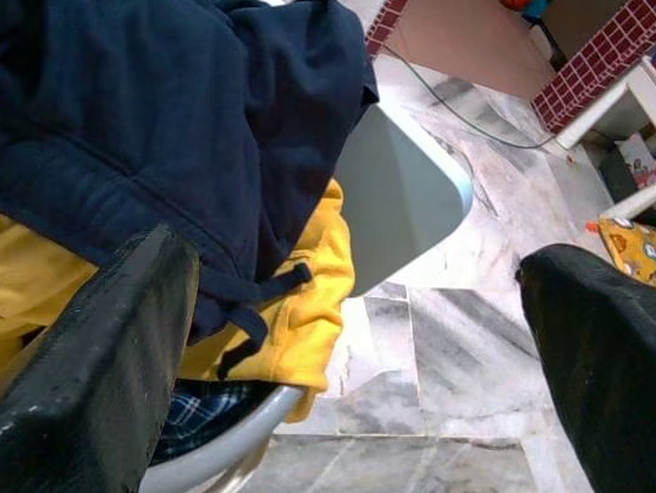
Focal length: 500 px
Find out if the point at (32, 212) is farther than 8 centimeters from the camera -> Yes
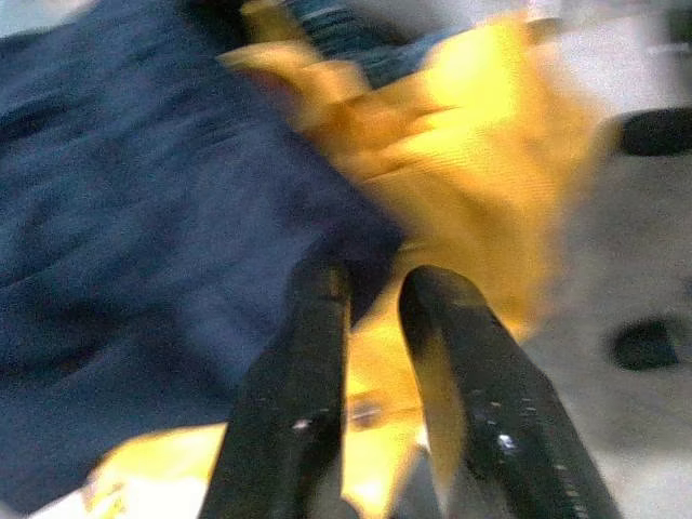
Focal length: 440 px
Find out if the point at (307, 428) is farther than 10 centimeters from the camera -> No
